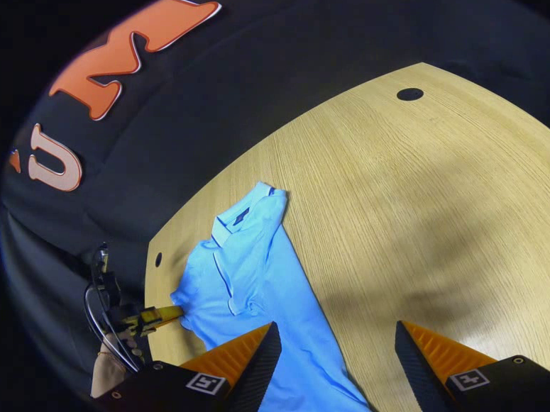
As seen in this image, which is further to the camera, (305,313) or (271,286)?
(271,286)

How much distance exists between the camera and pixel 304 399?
177mm

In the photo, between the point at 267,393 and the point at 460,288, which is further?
the point at 267,393

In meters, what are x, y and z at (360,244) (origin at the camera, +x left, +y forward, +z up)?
(-0.101, 0.249, -0.051)

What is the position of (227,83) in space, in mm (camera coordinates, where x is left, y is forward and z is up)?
(111, 385, 276)

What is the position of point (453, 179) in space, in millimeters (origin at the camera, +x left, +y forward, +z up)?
(-206, 205, 44)

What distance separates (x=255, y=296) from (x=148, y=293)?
56.6cm

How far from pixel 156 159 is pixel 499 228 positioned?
0.67 meters

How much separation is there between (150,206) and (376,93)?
0.71 metres

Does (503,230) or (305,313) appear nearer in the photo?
(503,230)

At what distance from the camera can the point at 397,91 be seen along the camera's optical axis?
35.0cm

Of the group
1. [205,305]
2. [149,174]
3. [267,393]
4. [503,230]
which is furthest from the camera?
[149,174]

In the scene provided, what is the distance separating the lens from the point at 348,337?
199 mm

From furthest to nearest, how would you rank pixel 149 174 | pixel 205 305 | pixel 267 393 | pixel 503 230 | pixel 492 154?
pixel 149 174
pixel 205 305
pixel 267 393
pixel 492 154
pixel 503 230

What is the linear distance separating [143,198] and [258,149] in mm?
393

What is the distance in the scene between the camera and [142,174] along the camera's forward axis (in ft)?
1.78

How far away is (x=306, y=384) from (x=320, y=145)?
433 millimetres

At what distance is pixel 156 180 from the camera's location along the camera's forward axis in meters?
0.58

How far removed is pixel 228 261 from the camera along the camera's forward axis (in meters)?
0.39

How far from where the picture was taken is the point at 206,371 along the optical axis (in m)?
0.08

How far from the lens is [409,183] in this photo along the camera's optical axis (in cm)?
24.5

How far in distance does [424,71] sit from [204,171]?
24.18 inches

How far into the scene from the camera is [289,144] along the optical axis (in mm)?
474
